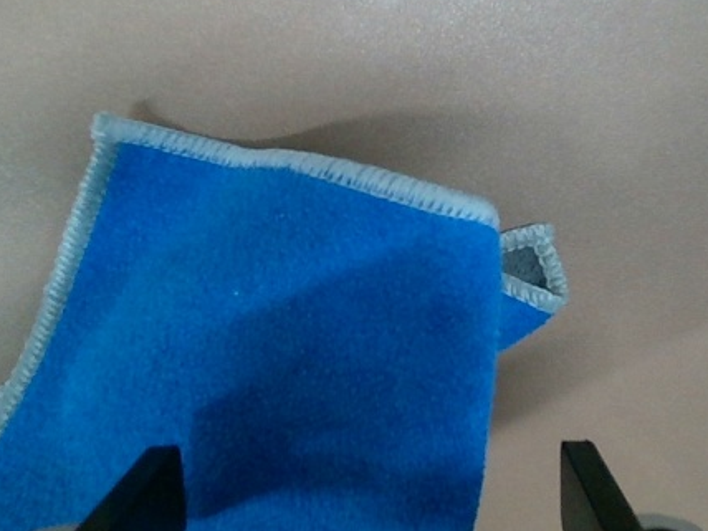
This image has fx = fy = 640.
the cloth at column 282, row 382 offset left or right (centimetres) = 2.1 left
